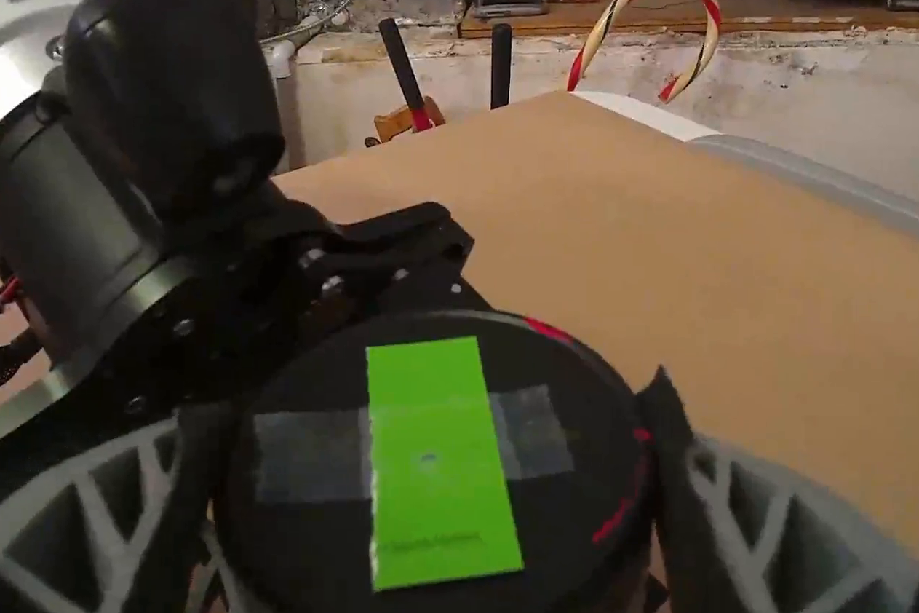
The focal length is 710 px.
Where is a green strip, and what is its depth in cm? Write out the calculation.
Location: (443, 501)
Endpoints: (372, 469), (497, 451)
Size in pixels = √((497 − 372)² + (469 − 451)²) = 126 px
Physical size ≈ 1.9 cm
Distance = focal length × physical size / size in pixels = 710 × 1.9 / 126 = 10.7 cm
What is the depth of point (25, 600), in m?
0.067
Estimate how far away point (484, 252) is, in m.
0.306
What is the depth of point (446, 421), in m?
0.113
